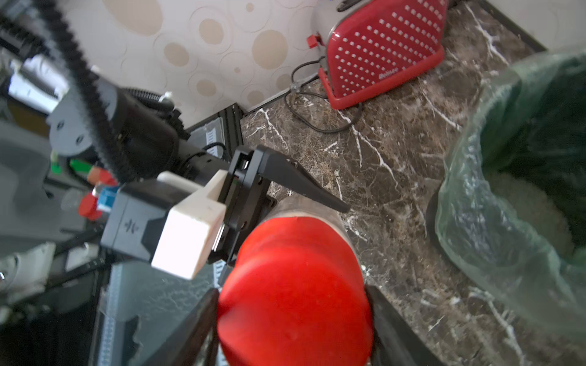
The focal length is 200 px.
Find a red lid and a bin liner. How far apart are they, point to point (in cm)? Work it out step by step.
Red lid: pixel (294, 309), depth ≈ 7.4 cm
Bin liner: pixel (523, 135), depth ≈ 26.4 cm
Gap across the image ≈ 31.5 cm
Depth gap = 26.4 − 7.4 = 19.0 cm
Total distance = √(gap across the image² + depth gap²) = √(31.5² + 19.0²) = 36.8 cm
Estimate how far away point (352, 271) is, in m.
0.085
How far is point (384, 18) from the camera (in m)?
0.387
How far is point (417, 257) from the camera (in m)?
0.381
